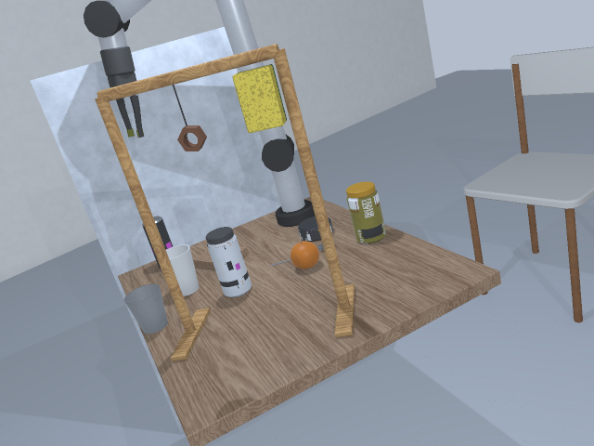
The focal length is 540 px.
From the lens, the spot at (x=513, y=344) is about 1.86 m away.
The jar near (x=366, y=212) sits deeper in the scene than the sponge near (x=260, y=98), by 0.37 m.
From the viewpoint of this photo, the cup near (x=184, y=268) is 1.21 m away.
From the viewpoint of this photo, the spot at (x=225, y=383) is 0.89 m away.
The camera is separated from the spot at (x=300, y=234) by 1.35 m.
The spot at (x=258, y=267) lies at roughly 1.28 m from the camera.
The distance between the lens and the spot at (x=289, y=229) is 1.44 m.
